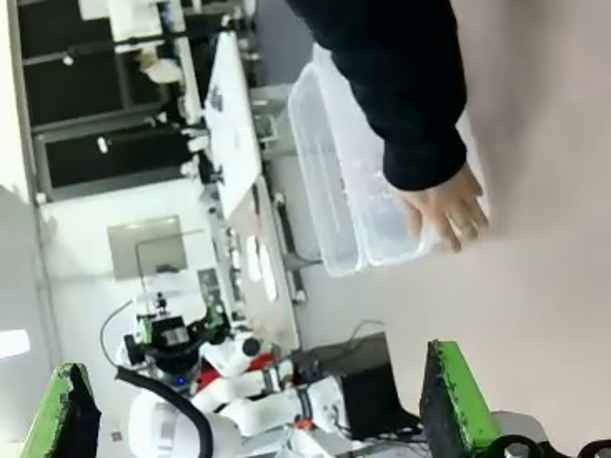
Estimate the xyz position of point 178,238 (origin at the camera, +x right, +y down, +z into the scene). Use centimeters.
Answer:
(-111.6, 9.0, 526.8)

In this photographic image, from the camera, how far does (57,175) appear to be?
5.112 m

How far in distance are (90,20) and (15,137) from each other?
4.240ft

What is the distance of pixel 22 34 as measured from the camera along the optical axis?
16.444ft

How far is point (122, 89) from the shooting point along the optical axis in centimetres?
517.3

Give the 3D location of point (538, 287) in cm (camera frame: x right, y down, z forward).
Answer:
(25.4, 6.3, 62.3)

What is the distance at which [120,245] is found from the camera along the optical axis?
5.197 meters

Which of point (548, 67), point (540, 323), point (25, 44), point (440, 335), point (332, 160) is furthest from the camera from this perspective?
point (25, 44)

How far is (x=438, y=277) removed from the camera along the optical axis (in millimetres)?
861

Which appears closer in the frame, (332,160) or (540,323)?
(540,323)

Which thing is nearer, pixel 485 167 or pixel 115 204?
pixel 485 167

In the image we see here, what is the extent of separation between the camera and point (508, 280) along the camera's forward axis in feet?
2.234

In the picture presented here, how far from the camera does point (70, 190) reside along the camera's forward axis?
513.2 centimetres

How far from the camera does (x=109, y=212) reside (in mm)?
5209

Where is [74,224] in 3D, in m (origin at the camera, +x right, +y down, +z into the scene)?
(-2.076, -0.043, 5.165)

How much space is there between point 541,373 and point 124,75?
16.900 ft

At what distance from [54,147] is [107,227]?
88.6 cm

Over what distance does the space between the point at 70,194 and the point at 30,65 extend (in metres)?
1.276

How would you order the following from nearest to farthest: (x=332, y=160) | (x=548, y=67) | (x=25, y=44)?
(x=548, y=67) → (x=332, y=160) → (x=25, y=44)

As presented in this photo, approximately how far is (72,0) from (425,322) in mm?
5278

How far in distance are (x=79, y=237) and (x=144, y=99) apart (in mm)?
1383

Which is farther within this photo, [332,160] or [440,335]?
[332,160]

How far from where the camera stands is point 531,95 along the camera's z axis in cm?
57.1
